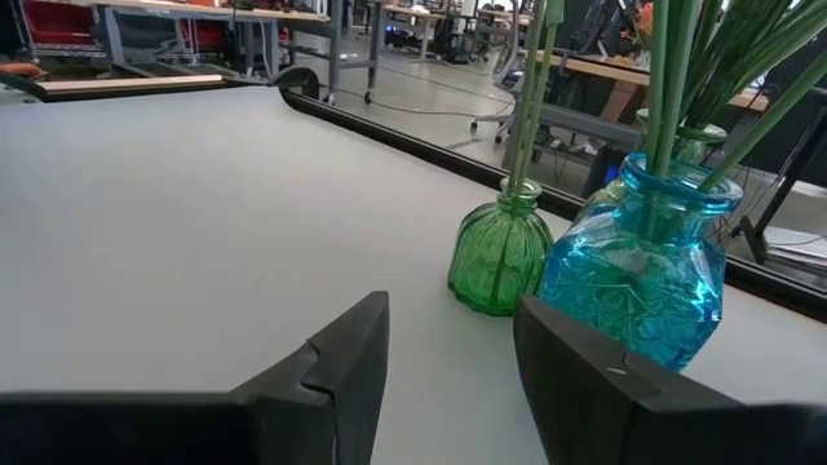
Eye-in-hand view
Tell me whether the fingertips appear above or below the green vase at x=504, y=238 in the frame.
Below.

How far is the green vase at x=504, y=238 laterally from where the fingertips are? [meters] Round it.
0.04m right.

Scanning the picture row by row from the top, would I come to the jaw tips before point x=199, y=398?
Yes.

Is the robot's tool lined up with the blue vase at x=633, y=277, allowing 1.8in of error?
No.

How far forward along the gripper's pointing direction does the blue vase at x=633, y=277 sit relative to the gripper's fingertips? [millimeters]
52mm.

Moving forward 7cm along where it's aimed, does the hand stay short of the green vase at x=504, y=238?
Yes.

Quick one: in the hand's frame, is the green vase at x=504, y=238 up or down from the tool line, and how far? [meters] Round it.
0.04m down.

